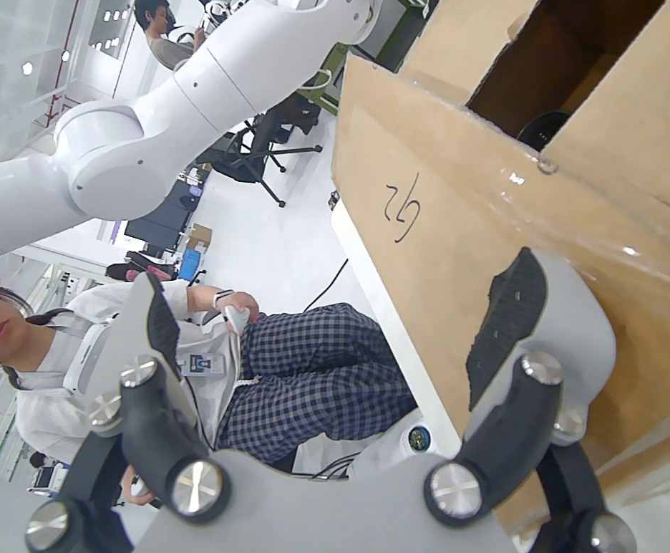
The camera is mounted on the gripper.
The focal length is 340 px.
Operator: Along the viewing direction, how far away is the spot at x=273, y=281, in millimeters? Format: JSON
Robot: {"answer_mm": 2375}
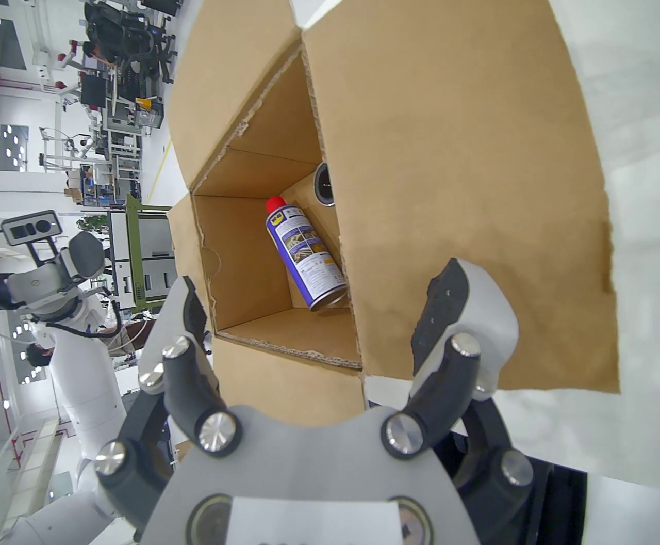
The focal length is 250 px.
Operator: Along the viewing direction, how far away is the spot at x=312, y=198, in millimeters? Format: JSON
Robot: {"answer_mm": 399}
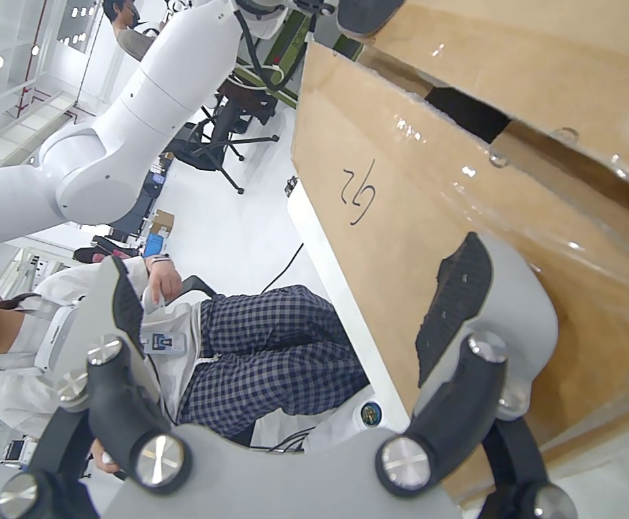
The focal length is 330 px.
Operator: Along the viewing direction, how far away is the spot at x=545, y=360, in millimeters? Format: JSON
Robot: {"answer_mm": 83}
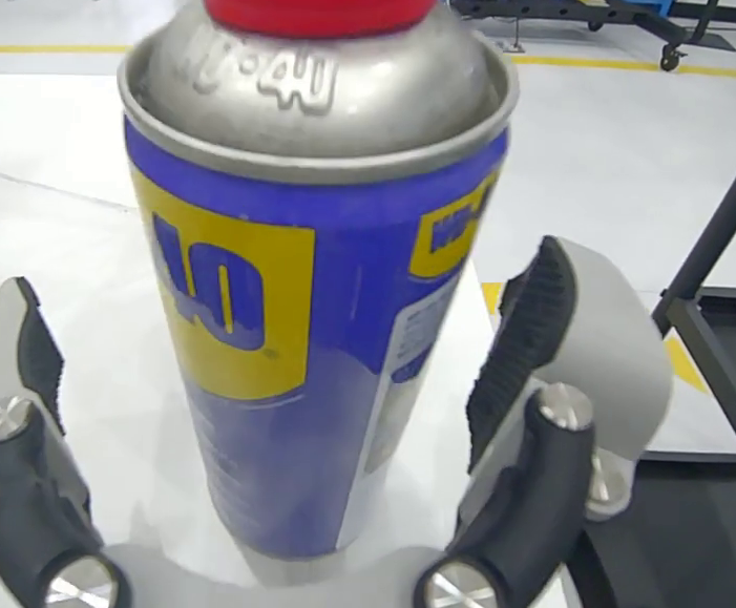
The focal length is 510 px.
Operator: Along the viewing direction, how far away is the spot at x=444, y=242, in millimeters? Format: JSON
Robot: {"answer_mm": 79}
